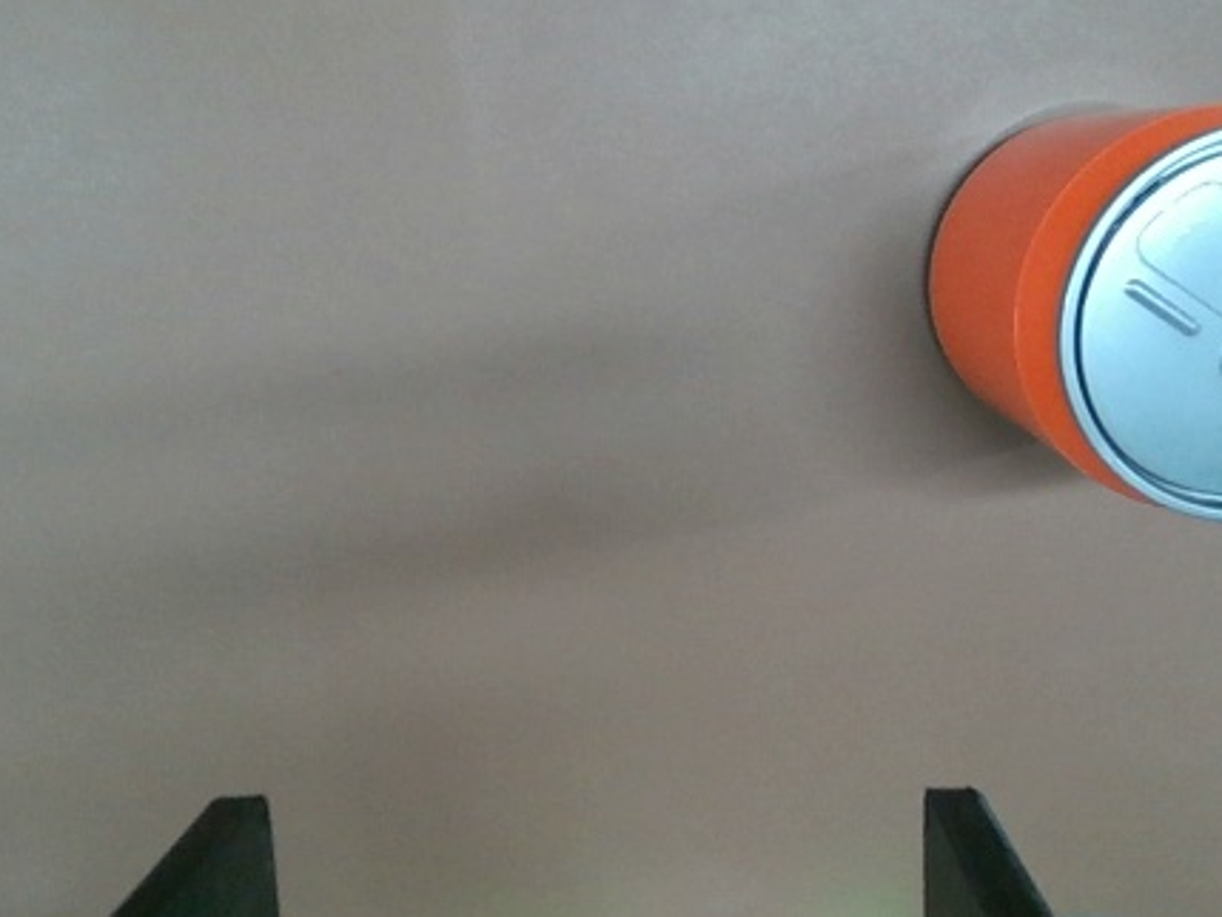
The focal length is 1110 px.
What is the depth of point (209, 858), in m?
0.131
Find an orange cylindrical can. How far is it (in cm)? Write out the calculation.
Pixel: (1157, 286)
Opposite edges: (1196, 106), (1196, 514)
Size in pixels = 514 - 106 = 408 px
Real size ≈ 16.7 cm
Distance = focal length * real size / size in pixels = 1110 * 16.7 / 408 = 45.4 cm
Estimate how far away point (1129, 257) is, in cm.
43.3
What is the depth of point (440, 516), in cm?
68.1
